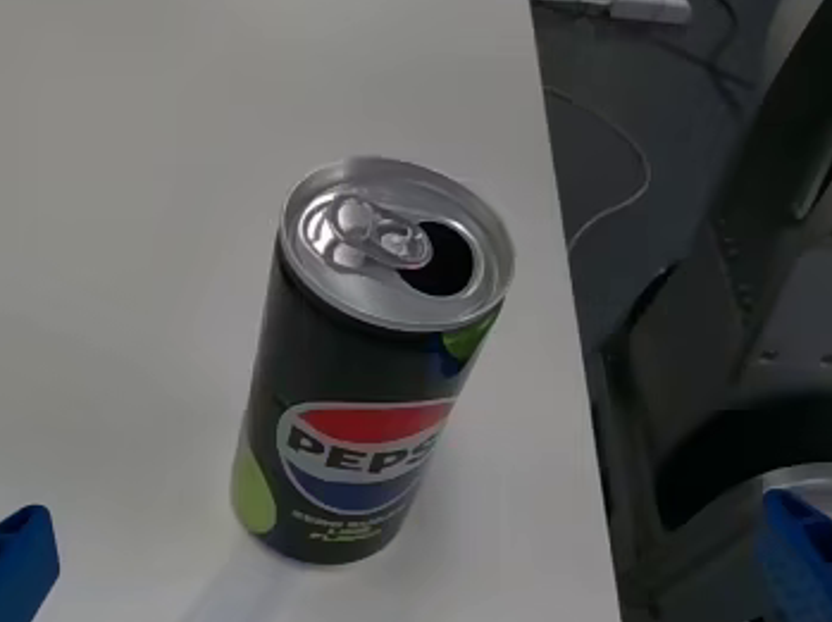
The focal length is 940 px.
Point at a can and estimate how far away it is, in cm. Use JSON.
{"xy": [373, 308], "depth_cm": 18.8}
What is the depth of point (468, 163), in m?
0.400
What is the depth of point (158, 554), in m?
0.248
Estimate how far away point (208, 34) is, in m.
0.423
